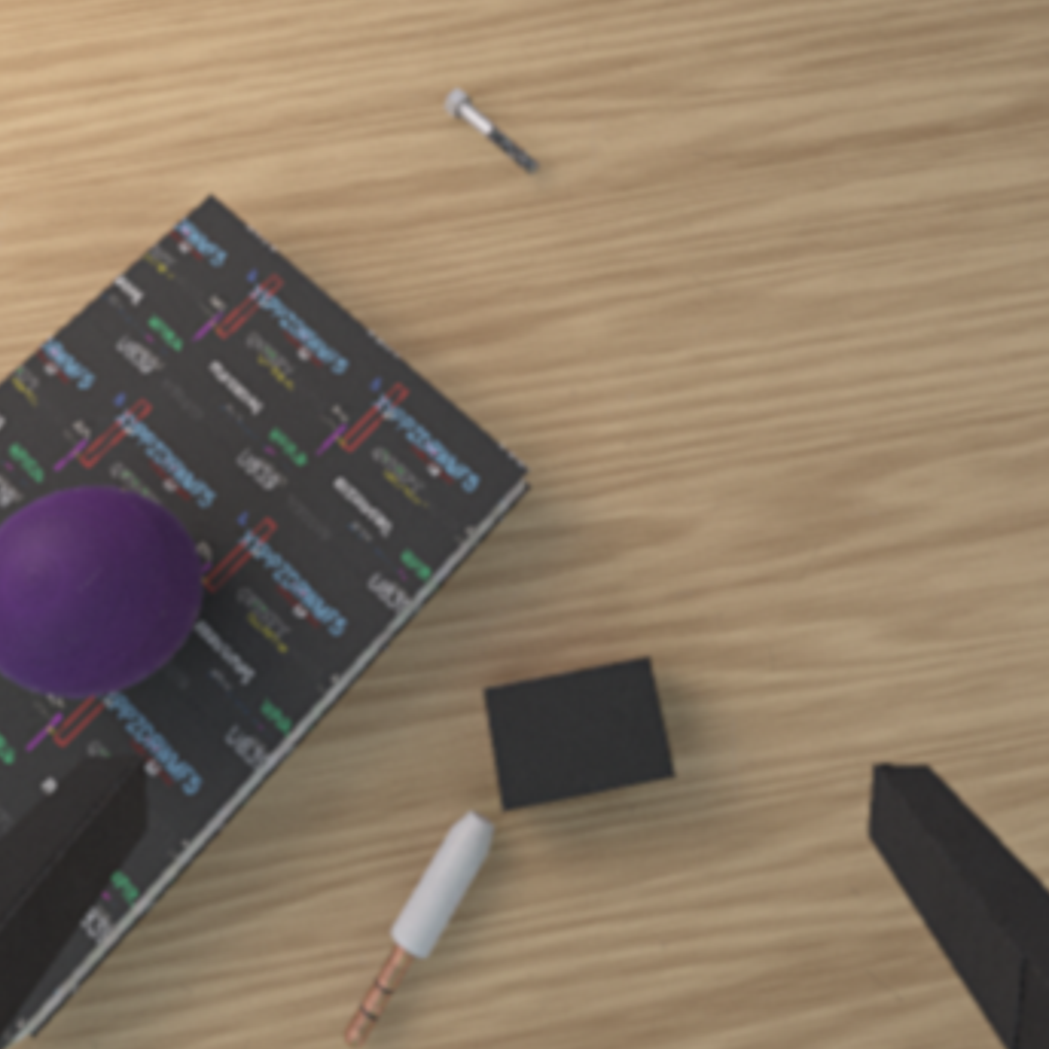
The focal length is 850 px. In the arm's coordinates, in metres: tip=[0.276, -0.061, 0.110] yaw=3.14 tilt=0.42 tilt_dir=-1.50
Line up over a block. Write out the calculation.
Block: pixel (577, 733)
Spot straight below the gripper: (530, 721)
Offset right in the picture ≈ 0.015 m
Offset up in the picture ≈ -0.003 m
Picture right, in the arm's axes = (cos(yaw), sin(yaw)) = (cos(3.14), sin(3.14)) = (-1.000, 0.002)
Picture up, in the arm's axes = (-sin(yaw), cos(yaw)) = (-0.002, -1.000)
Move = offset right × picture right + offset up × picture up = 0.015 × (-1.000, 0.002) + (-0.003) × (-0.002, -1.000) = (-0.015, 0.003) m
New position = tip + move = (0.276, -0.061) + (-0.015, 0.003) = (0.261, -0.058) m
Length of the move = √((-0.015)² + 0.003²) = 0.015 m
Lined up before moving (within 0.02 m)? 0.015 < 0.02, so yes
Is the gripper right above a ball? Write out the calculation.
Ball: pixel (86, 593)
Spot straight below the gripper: (530, 721)
Offset right in the picture ≈ -0.108 m
Offset up in the picture ≈ 0.033 m
Picture right, in the arm's axes = (cos(yaw), sin(yaw)) = (cos(3.14), sin(3.14)) = (-1.000, 0.002)
Picture up, in the arm's axes = (-sin(yaw), cos(yaw)) = (-0.002, -1.000)
Move = offset right × picture right + offset up × picture up = -0.108 × (-1.000, 0.002) + 0.033 × (-0.002, -1.000) = (0.108, -0.033) m
New position = tip + move = (0.276, -0.061) + (0.108, -0.033) = (0.384, -0.094) m
Length of the move = √(0.108² + (-0.033)²) = 0.113 m
Lined up (within 0.02 m)? 0.113 ≥ 0.02, so no
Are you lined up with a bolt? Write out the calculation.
Bolt: pixel (489, 129)
Spot straight below the gripper: (530, 721)
Offset right in the picture ≈ -0.018 m
Offset up in the picture ≈ 0.216 m
Picture right, in the arm's axes = (cos(yaw), sin(yaw)) = (cos(3.14), sin(3.14)) = (-1.000, 0.002)
Picture up, in the arm's axes = (-sin(yaw), cos(yaw)) = (-0.002, -1.000)
Move = offset right × picture right + offset up × picture up = -0.018 × (-1.000, 0.002) + 0.216 × (-0.002, -1.000) = (0.018, -0.216) m
New position = tip + move = (0.276, -0.061) + (0.018, -0.216) = (0.294, -0.277) m
Length of the move = √(0.018² + (-0.216)²) = 0.217 m
Lined up (within 0.02 m)? 0.217 ≥ 0.02, so no
